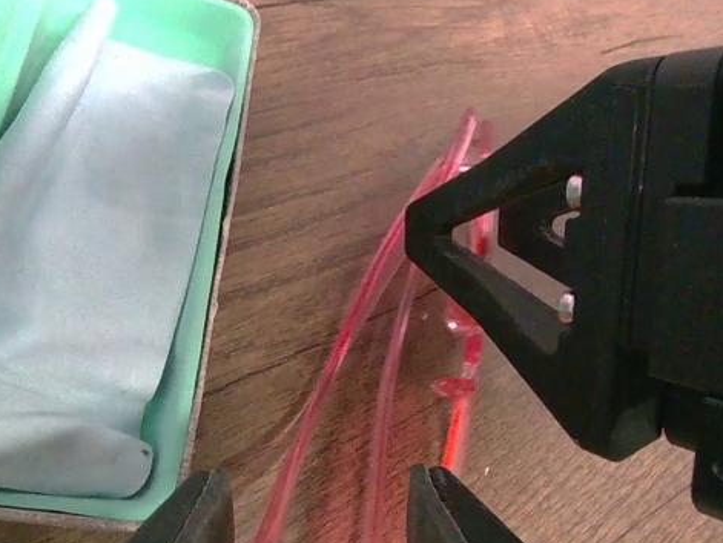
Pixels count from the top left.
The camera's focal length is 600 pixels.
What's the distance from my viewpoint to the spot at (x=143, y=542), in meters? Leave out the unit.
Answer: 0.066
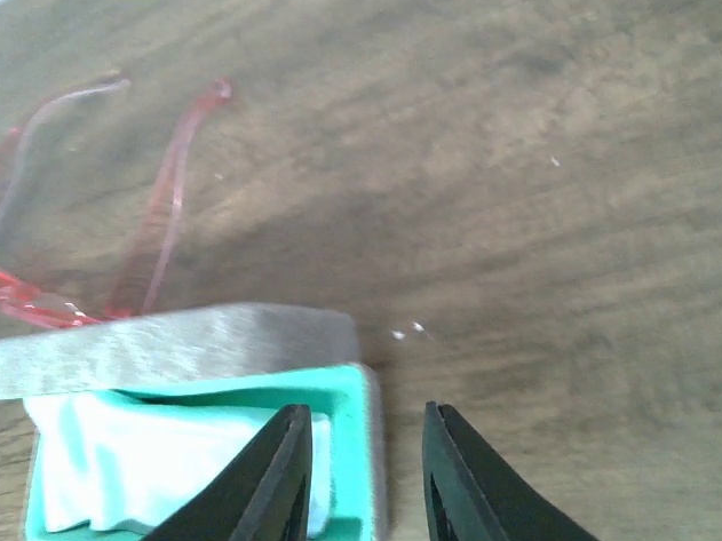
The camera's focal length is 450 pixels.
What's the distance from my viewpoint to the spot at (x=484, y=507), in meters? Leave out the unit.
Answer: 0.060
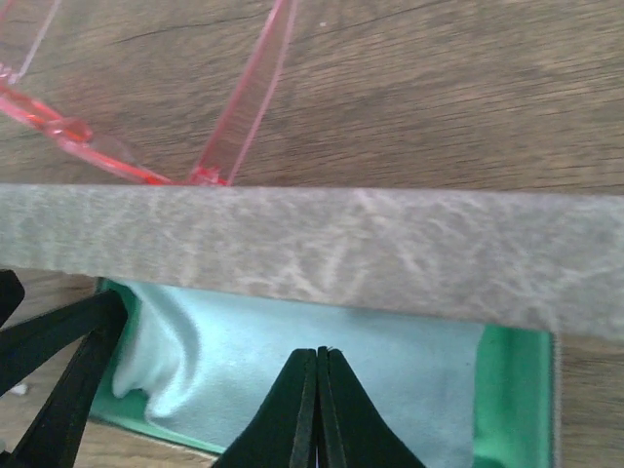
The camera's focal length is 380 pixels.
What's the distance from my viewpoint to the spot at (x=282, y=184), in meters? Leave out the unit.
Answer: 0.153
